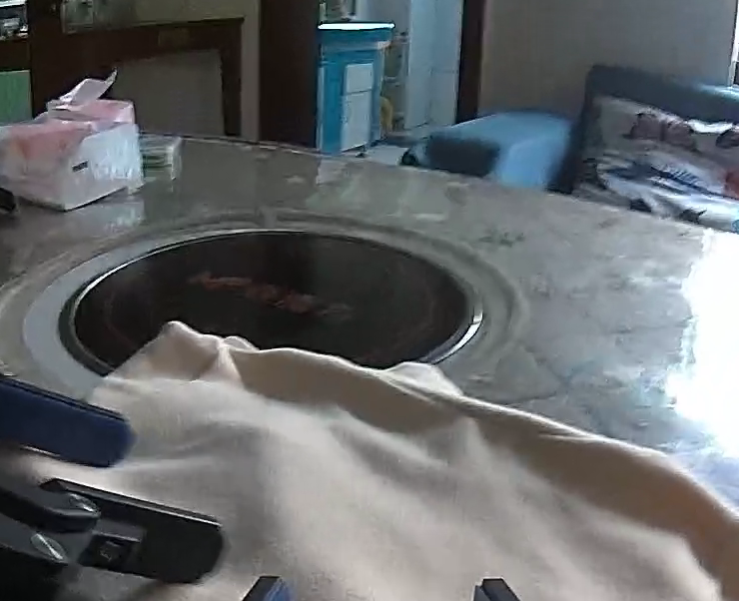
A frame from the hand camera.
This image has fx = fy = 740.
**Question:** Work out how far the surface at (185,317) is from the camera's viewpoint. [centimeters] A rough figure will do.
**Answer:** I'd estimate 40 cm.

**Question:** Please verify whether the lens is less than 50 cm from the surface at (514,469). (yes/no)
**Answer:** yes

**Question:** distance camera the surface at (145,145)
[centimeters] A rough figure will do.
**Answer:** Estimated at 76 cm.

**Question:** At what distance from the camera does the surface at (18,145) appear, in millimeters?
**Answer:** Roughly 595 mm.

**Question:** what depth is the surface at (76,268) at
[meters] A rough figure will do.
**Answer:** Depth: 0.47 m.

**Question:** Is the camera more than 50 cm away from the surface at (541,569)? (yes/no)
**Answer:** no

